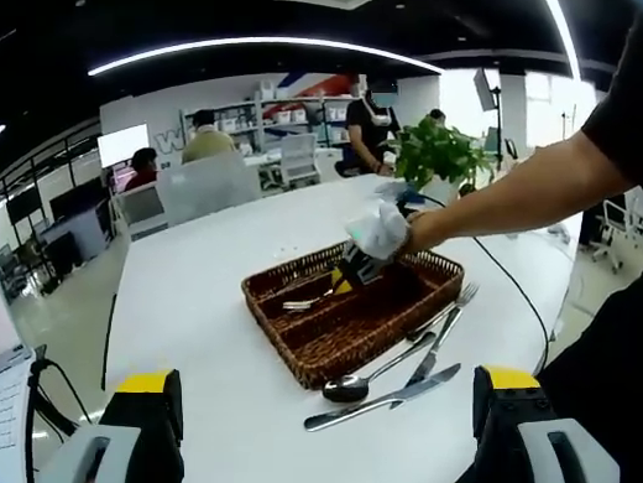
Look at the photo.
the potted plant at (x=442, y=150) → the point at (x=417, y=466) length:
808mm
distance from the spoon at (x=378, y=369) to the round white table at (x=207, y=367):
254mm
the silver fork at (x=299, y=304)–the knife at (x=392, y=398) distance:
230mm
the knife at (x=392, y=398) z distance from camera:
273mm
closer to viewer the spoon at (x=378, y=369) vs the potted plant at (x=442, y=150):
The spoon
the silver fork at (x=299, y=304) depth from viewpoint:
446mm
